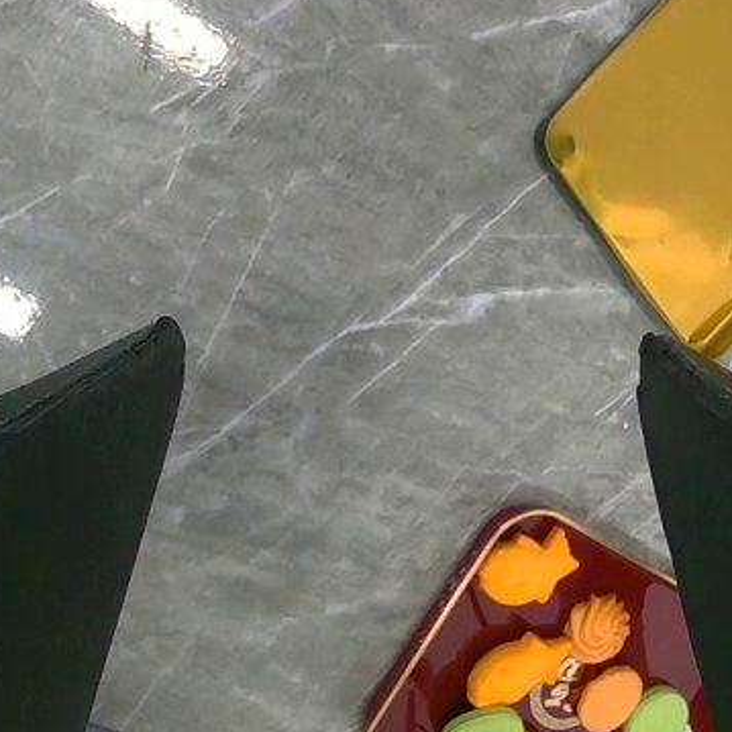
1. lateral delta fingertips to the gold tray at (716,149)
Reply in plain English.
6.1 inches right to line up with the gold tray at (716,149).
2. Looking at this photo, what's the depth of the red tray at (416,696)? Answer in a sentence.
It's 16.7 inches away.
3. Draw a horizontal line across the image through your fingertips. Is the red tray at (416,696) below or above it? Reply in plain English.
The red tray at (416,696) appears below the fingertips in the image.
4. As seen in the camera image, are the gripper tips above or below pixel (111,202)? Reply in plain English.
The gripper tips appear below pixel (111,202) in the camera image.
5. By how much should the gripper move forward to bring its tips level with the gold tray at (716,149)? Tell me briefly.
Looks like 9.6 inches.
